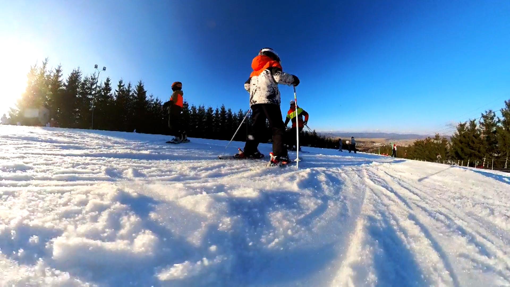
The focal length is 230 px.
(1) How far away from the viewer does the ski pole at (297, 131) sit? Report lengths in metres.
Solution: The camera is 2.378 m from the ski pole at (297, 131).
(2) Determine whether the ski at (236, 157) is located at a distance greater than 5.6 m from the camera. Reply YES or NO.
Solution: NO
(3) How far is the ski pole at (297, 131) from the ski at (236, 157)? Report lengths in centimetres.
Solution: They're about 72.8 cm apart.
